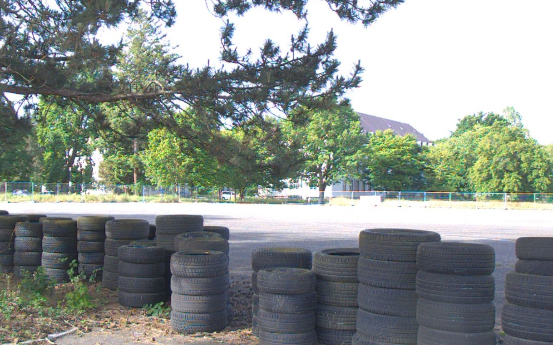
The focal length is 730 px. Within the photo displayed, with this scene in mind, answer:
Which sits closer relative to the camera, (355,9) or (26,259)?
(355,9)

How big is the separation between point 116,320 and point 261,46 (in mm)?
4620

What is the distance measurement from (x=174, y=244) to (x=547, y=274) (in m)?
5.28

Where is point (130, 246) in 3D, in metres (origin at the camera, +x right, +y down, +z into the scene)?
(-2.03, 0.98, 10.09)

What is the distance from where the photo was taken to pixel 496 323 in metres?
6.00

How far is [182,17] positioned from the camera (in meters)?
12.0

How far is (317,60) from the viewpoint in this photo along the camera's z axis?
1133 cm

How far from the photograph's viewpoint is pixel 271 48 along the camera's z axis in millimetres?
10640

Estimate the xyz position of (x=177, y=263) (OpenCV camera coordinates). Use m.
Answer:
(-1.07, 0.93, 7.87)

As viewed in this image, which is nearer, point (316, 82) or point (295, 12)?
point (295, 12)

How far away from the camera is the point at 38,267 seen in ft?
38.5

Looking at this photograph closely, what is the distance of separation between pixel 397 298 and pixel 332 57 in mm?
5568

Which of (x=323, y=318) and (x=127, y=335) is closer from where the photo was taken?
(x=323, y=318)

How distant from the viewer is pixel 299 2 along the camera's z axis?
9.71 meters

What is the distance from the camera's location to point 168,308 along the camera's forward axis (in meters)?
9.11

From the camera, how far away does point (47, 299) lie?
853cm

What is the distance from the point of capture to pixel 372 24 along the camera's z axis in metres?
9.18

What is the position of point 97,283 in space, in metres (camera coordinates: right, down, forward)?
(-2.74, 1.62, 11.12)

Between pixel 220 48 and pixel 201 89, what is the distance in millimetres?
1079

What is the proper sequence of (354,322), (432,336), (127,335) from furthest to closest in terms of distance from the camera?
(127,335), (354,322), (432,336)

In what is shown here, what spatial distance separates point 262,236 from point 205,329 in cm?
1576

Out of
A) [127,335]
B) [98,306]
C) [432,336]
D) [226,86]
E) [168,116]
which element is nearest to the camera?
[432,336]

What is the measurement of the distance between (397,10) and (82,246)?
5.80 metres
